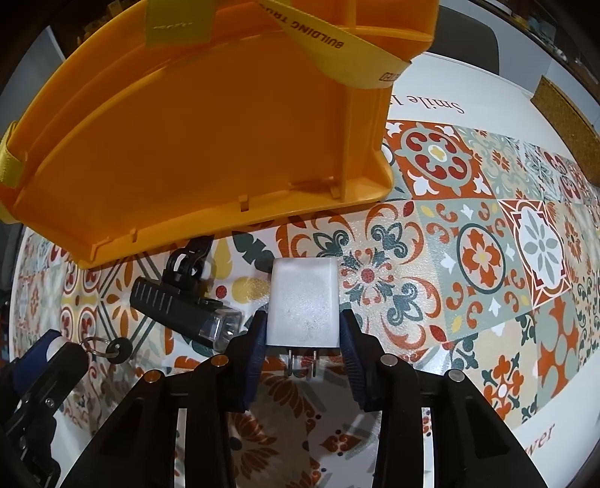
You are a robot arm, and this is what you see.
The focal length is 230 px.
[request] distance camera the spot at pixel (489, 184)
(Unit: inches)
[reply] 6.1 in.
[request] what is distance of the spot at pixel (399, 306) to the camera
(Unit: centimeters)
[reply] 12.9 cm.
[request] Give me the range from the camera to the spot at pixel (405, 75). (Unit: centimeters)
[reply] 23.1 cm.
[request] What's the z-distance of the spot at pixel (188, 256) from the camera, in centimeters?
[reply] 12.2 cm.
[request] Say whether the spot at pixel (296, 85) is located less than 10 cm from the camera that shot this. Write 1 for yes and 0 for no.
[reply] 1
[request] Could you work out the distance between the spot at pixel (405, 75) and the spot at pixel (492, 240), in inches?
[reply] 10.5 in.
